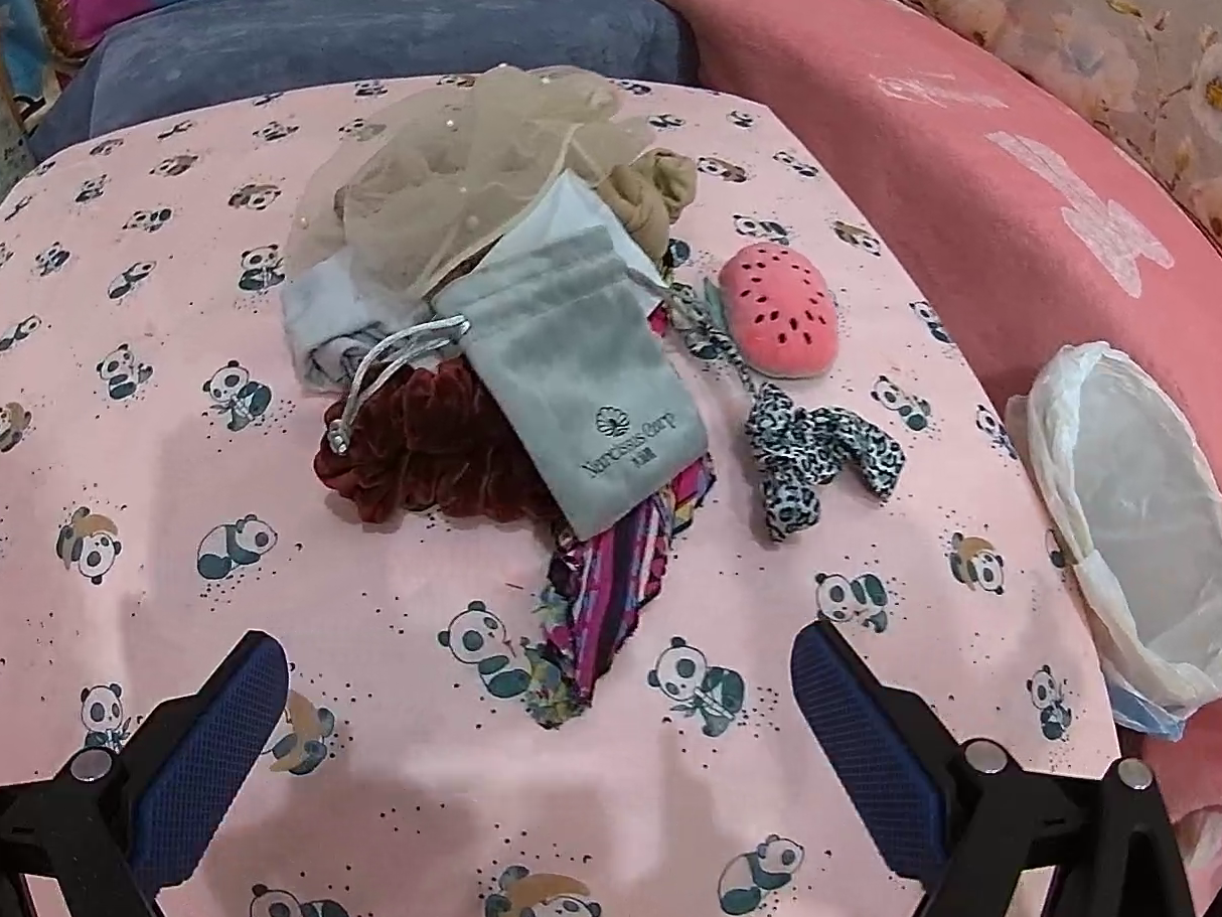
Q1. If I drag the grey drawstring pouch straight toward the pink watermelon-slice plush, which way does it move in the image, right or left?
A1. right

Q2. Explaining to a person looking back at the camera: is the grey drawstring pouch on their left or right relative to the pink watermelon-slice plush?
A2. right

